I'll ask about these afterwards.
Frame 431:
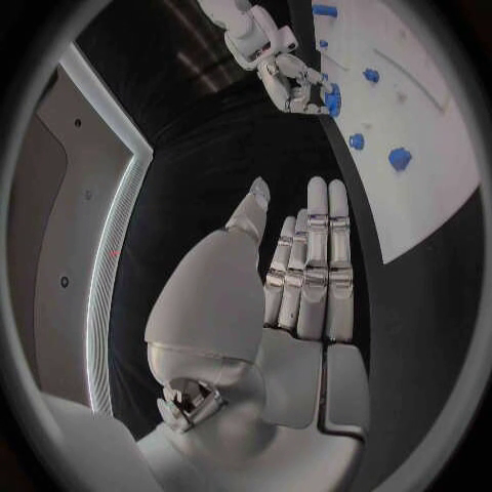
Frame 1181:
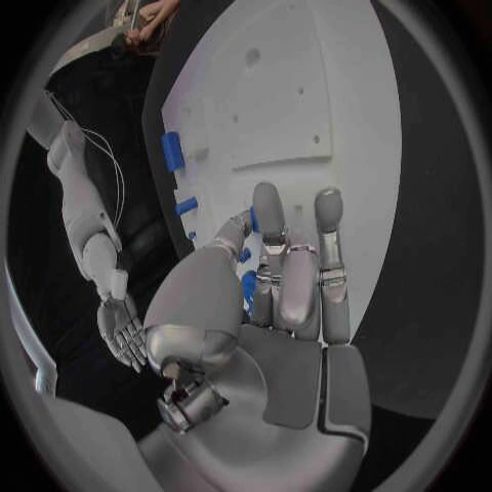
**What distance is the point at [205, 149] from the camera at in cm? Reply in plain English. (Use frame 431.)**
The camera is separated from the point at [205, 149] by 107 cm.

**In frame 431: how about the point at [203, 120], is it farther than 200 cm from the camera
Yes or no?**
no

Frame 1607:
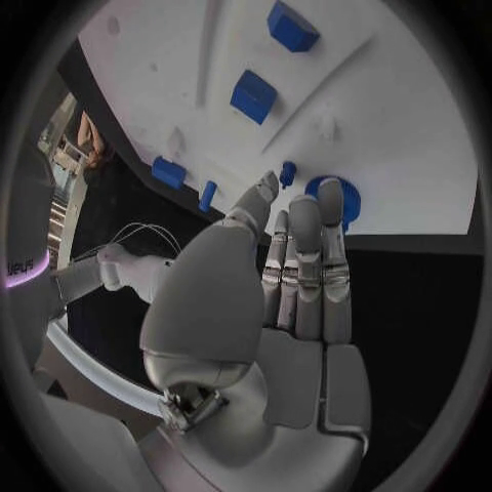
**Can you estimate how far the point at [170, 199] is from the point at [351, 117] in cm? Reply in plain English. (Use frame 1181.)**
From the point at [351, 117] to the point at [170, 199] it is 46 cm.

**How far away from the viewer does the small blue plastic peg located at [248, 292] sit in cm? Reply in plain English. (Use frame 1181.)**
The range from the camera to the small blue plastic peg located at [248, 292] is 20 cm.

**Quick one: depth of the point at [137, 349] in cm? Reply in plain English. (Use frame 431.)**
From where the picture was taken, the point at [137, 349] is about 63 cm away.

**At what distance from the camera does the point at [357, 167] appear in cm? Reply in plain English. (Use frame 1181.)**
The camera is separated from the point at [357, 167] by 7 cm.

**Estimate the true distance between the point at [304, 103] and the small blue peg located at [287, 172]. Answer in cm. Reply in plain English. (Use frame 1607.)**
The distance from the point at [304, 103] to the small blue peg located at [287, 172] is 6 cm.

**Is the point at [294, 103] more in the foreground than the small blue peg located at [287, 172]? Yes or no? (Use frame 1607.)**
yes

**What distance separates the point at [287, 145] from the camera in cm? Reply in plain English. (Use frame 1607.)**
Looking through the camera, the point at [287, 145] is about 10 cm away.

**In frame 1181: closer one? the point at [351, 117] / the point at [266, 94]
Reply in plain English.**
In the depth comparison of the point at [351, 117] and the point at [266, 94], the closer one is the point at [351, 117].

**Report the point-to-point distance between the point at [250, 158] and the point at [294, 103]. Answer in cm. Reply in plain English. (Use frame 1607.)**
The direct distance between the point at [250, 158] and the point at [294, 103] works out to 8 cm.

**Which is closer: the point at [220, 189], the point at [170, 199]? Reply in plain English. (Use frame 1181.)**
Between the point at [220, 189] and the point at [170, 199], the one that comes first in depth is the point at [220, 189].

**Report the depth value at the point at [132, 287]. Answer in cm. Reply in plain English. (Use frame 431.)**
The camera's distance to the point at [132, 287] comes out to 77 cm.

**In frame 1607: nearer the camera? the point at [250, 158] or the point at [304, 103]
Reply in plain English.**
Out of the point at [250, 158] and the point at [304, 103], closest to the camera is the point at [304, 103].

